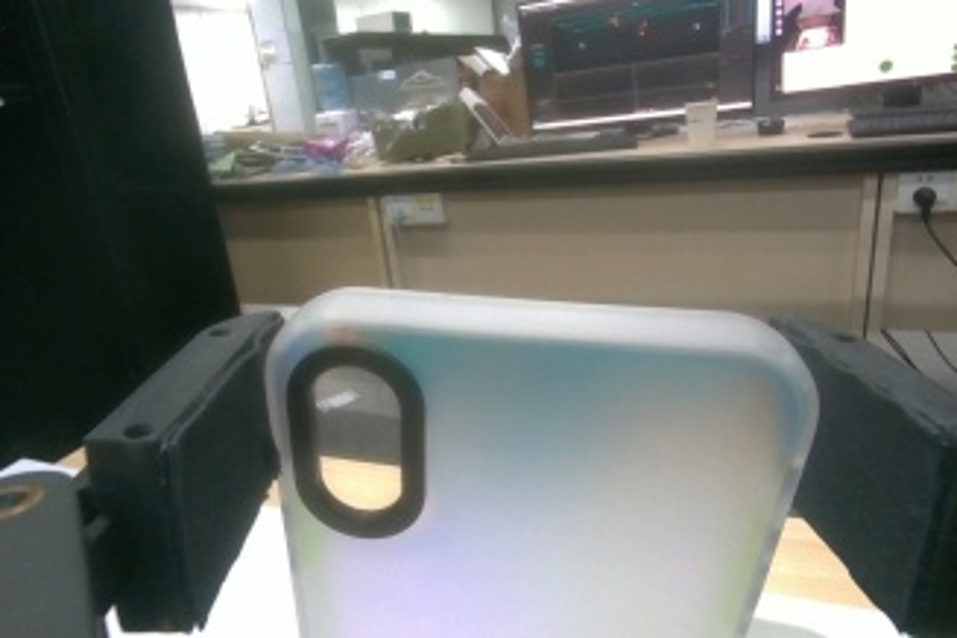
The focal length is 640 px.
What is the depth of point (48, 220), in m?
1.351
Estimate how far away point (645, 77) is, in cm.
174.3
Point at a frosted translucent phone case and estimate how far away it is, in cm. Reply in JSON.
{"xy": [607, 443], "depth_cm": 8.1}
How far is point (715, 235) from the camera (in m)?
1.514
